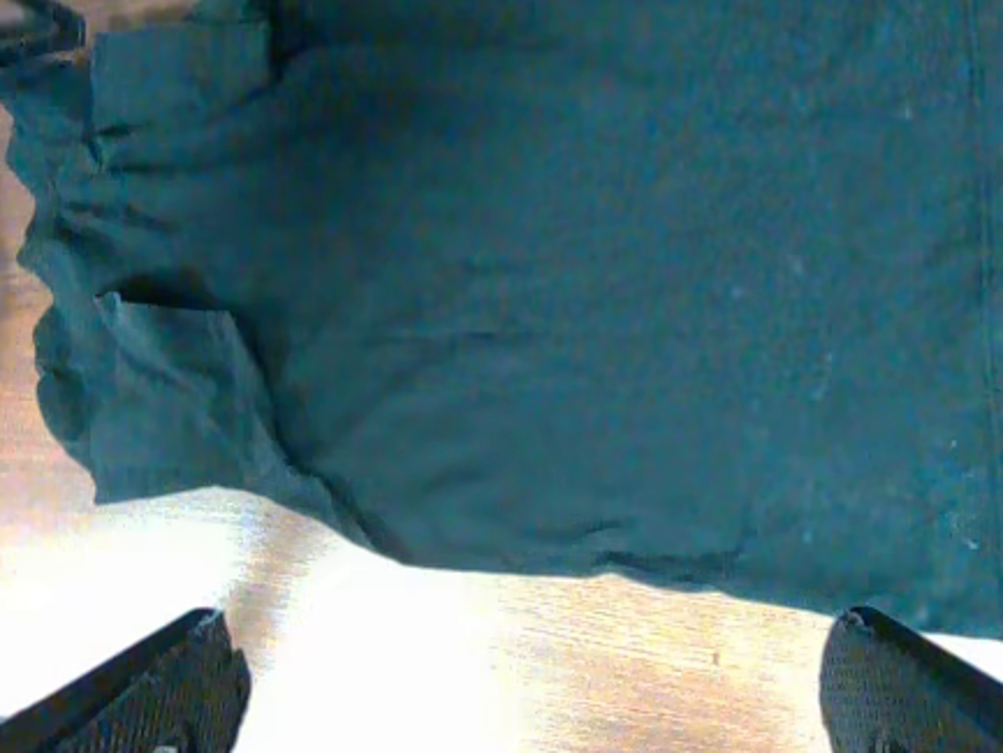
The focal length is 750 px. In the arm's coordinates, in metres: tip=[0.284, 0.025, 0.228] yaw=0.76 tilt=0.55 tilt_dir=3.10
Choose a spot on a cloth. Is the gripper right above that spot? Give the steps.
Cloth: pixel (559, 258)
Spot straight below the gripper: (753, 435)
Offset right in the image ~ -0.087 m
Offset up in the image ~ 0.077 m
Image right, in the arm's axes = (cos(yaw), sin(yaw)) = (cos(0.76), sin(0.76)) = (0.725, 0.689)
Image up, in the arm's axes = (-sin(yaw), cos(yaw)) = (-0.689, 0.725)
Move = offset right * image right + offset up * image up = -0.087 * (0.725, 0.689) + 0.077 * (-0.689, 0.725) = (-0.116, -0.004) m
Goal = tip + move = (0.284, 0.025) + (-0.116, -0.004) = (0.168, 0.021) m
Length of the move = sqrt((-0.116)**2 + (-0.004)**2) = 0.116 m
Lined up (within 0.02 m)? 0.116 >= 0.02, so no
